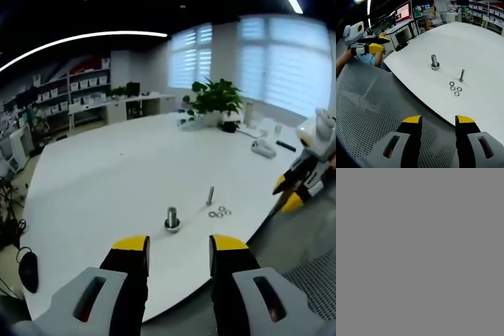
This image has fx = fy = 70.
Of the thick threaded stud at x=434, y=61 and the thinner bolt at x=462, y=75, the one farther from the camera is the thick threaded stud.
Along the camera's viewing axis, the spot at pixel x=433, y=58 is 27.0cm out.
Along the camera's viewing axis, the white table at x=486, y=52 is 27.5cm out.
